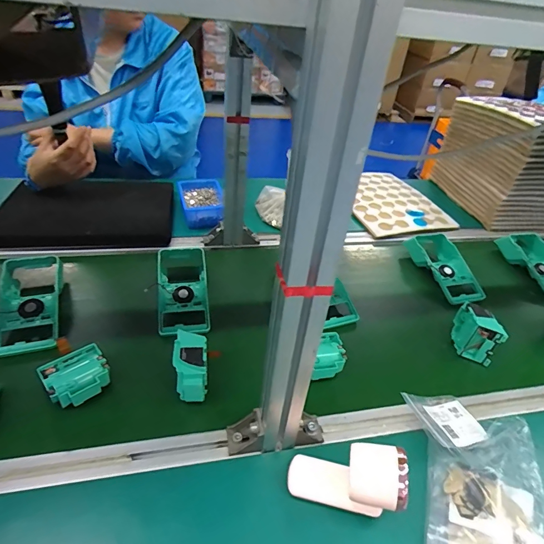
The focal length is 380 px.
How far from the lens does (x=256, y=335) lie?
0.577m

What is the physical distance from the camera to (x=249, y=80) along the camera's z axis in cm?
63.8

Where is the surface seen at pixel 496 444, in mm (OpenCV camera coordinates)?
(278, 214, 474)

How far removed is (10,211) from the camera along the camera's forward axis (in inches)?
34.65

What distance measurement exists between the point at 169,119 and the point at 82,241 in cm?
47.5

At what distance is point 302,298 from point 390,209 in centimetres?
72.3

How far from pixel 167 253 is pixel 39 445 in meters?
0.373

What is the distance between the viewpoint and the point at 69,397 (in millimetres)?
487

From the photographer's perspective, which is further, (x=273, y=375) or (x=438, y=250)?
(x=438, y=250)

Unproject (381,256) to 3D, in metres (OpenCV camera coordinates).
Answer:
(0.239, -0.035, 0.838)

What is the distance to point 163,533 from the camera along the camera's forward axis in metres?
0.399

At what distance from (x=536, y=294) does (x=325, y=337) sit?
49.6cm

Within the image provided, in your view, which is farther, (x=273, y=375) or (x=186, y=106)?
(x=186, y=106)

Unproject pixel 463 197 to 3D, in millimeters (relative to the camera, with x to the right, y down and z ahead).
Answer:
(525, -204, 1053)

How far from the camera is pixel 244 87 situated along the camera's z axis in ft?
2.106

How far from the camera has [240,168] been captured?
0.714 metres

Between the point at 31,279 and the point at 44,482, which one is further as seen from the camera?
the point at 31,279

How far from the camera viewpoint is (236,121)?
681 mm

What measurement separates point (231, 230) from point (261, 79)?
0.301 m

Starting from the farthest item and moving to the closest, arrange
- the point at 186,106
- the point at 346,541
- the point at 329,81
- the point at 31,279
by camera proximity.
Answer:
the point at 186,106 → the point at 31,279 → the point at 346,541 → the point at 329,81

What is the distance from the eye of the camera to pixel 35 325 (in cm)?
59.4

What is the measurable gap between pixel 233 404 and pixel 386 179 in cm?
84.2

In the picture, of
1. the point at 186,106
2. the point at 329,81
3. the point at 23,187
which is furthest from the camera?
the point at 186,106
